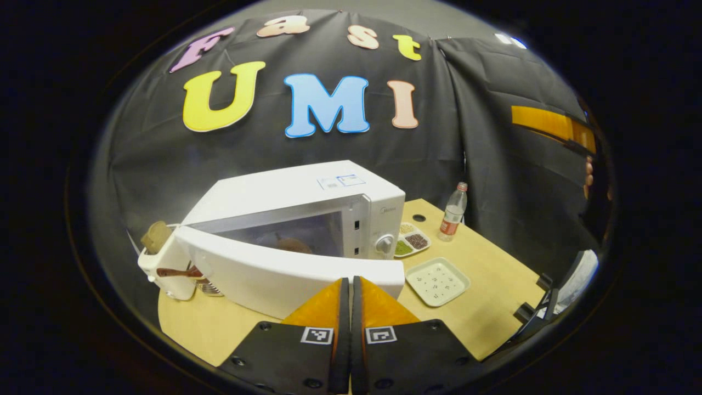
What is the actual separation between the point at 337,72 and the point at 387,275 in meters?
0.797

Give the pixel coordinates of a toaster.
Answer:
(161, 263)

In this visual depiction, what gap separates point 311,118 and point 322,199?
0.488m

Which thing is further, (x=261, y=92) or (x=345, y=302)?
(x=261, y=92)

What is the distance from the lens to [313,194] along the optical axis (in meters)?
0.298

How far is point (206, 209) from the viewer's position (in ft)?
0.822

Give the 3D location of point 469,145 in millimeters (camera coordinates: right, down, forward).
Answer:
(628, -329, 728)

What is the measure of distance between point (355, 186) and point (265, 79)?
1.958ft

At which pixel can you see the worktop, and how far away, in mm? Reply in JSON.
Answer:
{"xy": [482, 295], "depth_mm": 294}

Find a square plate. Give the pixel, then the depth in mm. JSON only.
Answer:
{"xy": [437, 280], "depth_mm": 392}

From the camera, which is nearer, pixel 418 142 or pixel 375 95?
pixel 375 95

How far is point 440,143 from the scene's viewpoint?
2.792 feet

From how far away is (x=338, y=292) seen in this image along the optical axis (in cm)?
11.2

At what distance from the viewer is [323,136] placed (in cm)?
64.6

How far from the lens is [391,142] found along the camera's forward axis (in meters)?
0.781

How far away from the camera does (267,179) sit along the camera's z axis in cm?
39.7

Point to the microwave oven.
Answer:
[307,219]

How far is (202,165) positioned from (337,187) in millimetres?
544

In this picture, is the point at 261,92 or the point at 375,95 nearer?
the point at 261,92

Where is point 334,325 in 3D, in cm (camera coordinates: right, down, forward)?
(-0.9, 7.7, 7.2)

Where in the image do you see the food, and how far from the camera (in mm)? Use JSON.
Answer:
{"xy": [290, 245], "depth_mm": 426}

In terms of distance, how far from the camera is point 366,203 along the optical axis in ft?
0.981

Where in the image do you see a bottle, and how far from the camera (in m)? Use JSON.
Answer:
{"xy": [452, 213], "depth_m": 0.477}
